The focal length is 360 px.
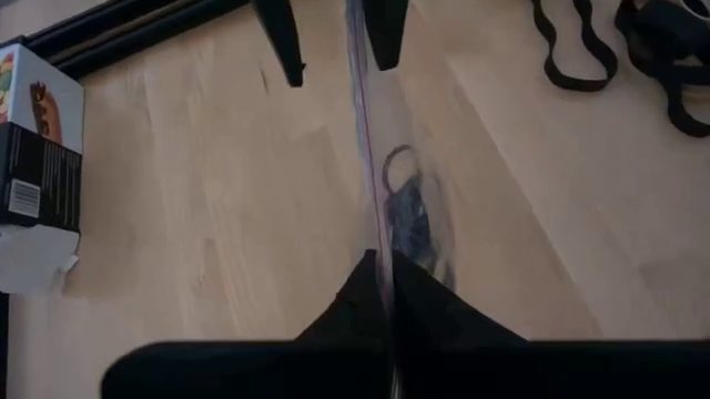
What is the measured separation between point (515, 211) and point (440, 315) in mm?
241

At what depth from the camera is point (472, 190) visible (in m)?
0.293

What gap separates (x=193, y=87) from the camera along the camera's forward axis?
38.3 cm

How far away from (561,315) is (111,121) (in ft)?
1.529

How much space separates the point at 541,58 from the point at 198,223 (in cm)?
34.5

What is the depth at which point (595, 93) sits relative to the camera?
0.983 ft

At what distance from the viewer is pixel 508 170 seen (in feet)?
0.960

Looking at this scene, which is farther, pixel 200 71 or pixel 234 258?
pixel 200 71

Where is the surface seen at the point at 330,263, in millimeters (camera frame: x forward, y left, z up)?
(295, 23, -50)

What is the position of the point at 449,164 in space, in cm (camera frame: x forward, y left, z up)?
(30.3, -7.8, 3.2)

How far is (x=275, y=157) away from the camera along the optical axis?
13.24 inches

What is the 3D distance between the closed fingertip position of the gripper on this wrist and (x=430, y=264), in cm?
17.8

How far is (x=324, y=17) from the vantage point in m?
0.381

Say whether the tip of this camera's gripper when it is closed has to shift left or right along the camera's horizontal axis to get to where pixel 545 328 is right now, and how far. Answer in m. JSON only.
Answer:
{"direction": "right", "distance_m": 0.122}

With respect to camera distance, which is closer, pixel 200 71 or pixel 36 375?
pixel 36 375

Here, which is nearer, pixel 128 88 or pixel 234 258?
pixel 234 258

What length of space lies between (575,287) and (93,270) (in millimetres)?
411

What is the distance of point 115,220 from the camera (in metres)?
0.347

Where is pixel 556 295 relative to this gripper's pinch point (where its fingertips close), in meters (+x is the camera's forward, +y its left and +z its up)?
(0.147, -0.133, -0.048)

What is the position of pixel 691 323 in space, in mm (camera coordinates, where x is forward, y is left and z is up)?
(237, -222, -80)

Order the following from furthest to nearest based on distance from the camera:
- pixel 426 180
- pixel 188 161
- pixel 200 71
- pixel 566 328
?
1. pixel 200 71
2. pixel 188 161
3. pixel 426 180
4. pixel 566 328

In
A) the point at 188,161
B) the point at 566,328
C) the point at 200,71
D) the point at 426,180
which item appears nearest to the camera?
the point at 566,328

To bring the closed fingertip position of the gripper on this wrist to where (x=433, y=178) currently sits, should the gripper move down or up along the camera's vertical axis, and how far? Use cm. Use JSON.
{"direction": "up", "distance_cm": 3.9}

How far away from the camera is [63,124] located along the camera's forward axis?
0.366 m

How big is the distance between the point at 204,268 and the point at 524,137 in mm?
296

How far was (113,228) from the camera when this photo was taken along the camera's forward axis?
0.344 metres

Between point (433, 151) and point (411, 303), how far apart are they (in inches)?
9.83
